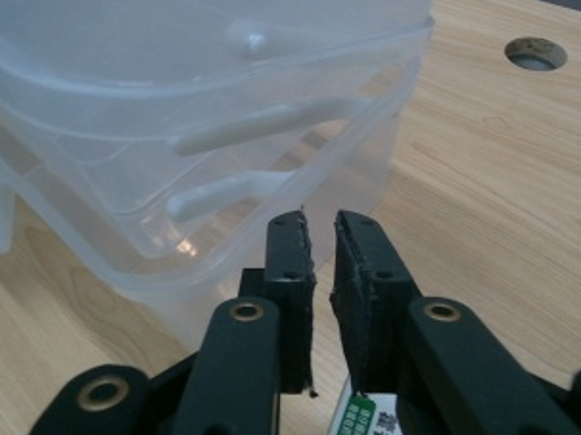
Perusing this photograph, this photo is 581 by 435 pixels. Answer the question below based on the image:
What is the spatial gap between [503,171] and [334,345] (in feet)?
0.568

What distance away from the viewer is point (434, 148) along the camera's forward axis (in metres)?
0.308

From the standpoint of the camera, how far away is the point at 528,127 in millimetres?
314

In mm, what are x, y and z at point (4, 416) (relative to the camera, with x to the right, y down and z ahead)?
(-153, 107, 218)

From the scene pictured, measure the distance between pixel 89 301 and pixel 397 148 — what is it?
0.775ft

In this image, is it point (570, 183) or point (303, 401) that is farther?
point (570, 183)

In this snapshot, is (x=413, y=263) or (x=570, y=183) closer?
(x=413, y=263)

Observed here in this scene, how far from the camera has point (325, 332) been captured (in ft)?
0.765

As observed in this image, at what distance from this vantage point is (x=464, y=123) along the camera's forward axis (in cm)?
32.1

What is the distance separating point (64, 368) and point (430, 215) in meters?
0.240

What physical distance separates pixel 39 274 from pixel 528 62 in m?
0.418

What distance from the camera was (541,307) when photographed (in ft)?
0.766

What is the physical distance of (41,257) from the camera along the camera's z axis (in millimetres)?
276

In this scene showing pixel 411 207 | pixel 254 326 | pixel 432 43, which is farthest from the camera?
pixel 432 43

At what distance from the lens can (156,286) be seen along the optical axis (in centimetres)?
15.0

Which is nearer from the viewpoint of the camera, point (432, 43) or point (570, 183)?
point (570, 183)

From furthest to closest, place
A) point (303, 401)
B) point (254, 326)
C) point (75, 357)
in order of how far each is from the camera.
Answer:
point (75, 357) > point (303, 401) > point (254, 326)

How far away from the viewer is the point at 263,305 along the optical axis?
0.074 m

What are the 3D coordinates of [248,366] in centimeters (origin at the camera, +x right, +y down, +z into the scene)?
(-0.6, 2.1, 5.9)

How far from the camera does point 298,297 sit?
79 millimetres

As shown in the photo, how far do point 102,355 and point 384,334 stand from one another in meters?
0.207

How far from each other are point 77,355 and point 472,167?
28.2 cm

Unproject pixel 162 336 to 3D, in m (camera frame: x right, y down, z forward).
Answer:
(-0.074, 0.069, 0.239)
